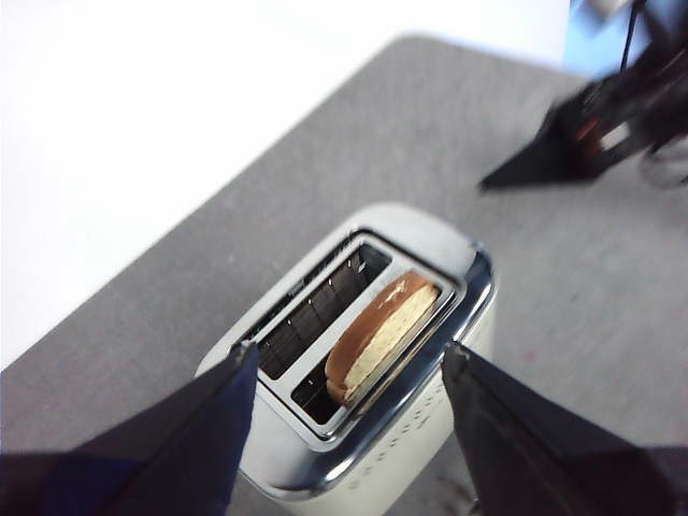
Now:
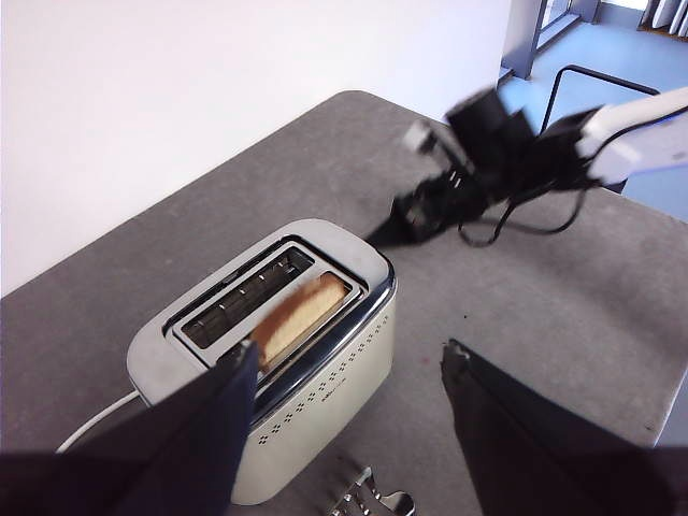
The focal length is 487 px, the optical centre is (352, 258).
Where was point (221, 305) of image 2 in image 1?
[290, 321]
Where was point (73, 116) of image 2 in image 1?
[111, 115]
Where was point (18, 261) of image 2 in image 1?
[81, 275]
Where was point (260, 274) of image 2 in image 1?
[330, 280]
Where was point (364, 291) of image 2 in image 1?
[458, 292]
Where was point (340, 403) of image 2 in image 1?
[439, 423]
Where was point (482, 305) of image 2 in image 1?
[593, 280]
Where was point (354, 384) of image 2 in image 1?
hidden
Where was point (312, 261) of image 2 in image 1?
[389, 259]
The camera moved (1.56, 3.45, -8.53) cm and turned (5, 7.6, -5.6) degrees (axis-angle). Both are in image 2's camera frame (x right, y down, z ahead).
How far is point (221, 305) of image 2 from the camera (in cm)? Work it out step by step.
In image 1: (290, 321)
Lens distortion: small
Without the rotation = (290, 321) rotated by (-5, -7.6, 5.6) degrees = (213, 357)
Parallax in y = 357 − 305 = 52 px
Pixels from centre = 357 − 258 = 99 px
Depth = (focal length × move down − pixels from centre × move ahead) ÷ parallax = (487 × 3.45 − 99 × (-8.53)) ÷ 52 = (1680.15 − (-844.47)) ÷ 52 = 2524.62 ÷ 52 = 48.6 cm
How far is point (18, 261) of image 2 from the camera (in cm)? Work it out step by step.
In image 1: (81, 275)
Lens distortion: small
Without the rotation = (81, 275) rotated by (-5, -7.6, 5.6) degrees = (-15, 289)
Parallax in x = -15 − 18 = -33 px
Pixels from centre = -15 − 352 = -367 px
Depth = (focal length × move right − pixels from centre × move ahead) ÷ parallax = (487 × 1.56 − (-367) × (-8.53)) ÷ (-33) = (759.72 − 3130.51) ÷ (-33) = -2370.79 ÷ (-33) = 71.8 cm
